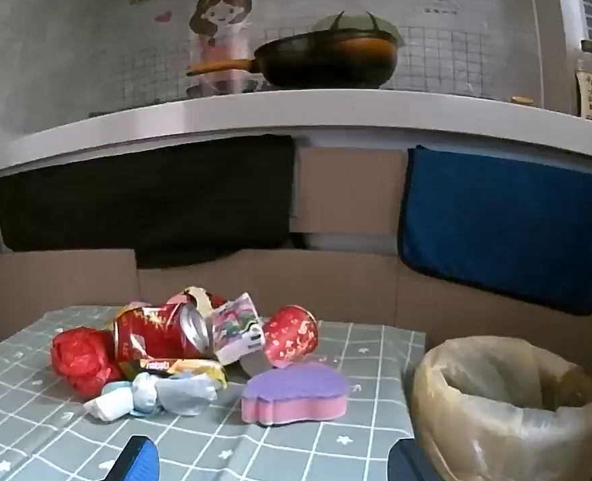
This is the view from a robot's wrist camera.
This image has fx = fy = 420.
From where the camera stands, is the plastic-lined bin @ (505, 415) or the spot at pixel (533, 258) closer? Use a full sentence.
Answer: Of the plastic-lined bin @ (505, 415) and the spot at pixel (533, 258), the camera is closer to the plastic-lined bin @ (505, 415).
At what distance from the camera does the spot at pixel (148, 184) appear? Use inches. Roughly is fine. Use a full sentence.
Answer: In camera coordinates, the spot at pixel (148, 184) has a depth of 25in.
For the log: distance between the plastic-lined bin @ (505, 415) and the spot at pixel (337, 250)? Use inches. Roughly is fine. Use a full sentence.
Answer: The estimated distance from the spot at pixel (337, 250) to the plastic-lined bin @ (505, 415) is 14in.
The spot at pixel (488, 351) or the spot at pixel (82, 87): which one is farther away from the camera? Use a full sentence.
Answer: Of the spot at pixel (488, 351) and the spot at pixel (82, 87), the one with the larger depth is the spot at pixel (82, 87).
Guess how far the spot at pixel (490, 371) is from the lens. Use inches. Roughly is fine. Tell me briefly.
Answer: The depth of the spot at pixel (490, 371) is 18in.
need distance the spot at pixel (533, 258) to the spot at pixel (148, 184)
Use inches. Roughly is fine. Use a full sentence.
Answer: The spot at pixel (533, 258) and the spot at pixel (148, 184) sit about 24in from each other.
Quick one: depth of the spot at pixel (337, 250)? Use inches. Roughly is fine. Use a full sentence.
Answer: Seen from the camera, the spot at pixel (337, 250) lies at a depth of 25in.
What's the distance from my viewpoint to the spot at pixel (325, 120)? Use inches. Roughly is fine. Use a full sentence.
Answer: The spot at pixel (325, 120) appears at a camera distance of 22in.
